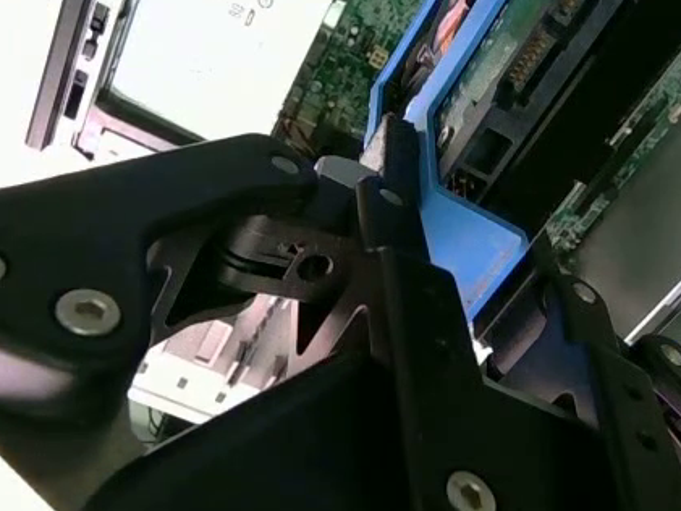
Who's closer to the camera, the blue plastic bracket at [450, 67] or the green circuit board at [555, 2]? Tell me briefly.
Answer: That would be the green circuit board.
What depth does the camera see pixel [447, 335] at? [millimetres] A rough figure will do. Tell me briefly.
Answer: I'd estimate 85 millimetres.
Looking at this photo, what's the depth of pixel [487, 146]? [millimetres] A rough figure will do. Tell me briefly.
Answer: I'd estimate 130 millimetres.
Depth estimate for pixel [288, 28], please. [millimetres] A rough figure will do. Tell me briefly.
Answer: 290 millimetres.
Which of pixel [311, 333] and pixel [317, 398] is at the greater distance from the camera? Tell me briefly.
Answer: My answer is pixel [311, 333].
